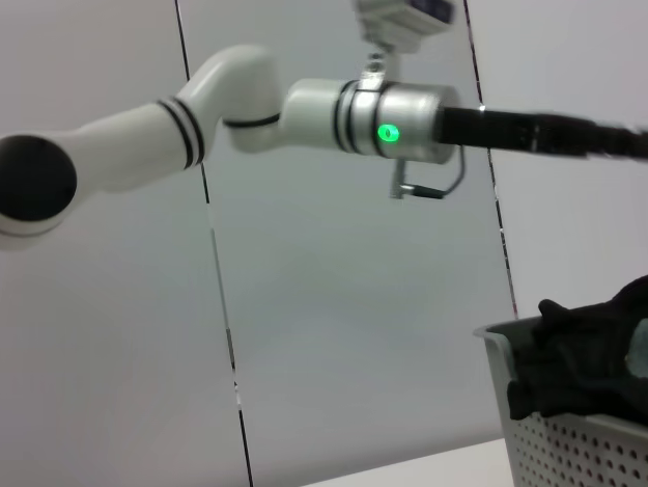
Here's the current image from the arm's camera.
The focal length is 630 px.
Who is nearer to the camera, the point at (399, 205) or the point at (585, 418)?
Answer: point at (585, 418)
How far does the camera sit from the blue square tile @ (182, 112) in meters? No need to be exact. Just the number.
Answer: no blue square tile in view
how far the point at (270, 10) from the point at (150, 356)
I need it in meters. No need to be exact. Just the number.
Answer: 0.49
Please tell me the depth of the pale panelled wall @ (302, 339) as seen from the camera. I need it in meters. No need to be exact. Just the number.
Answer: 0.85
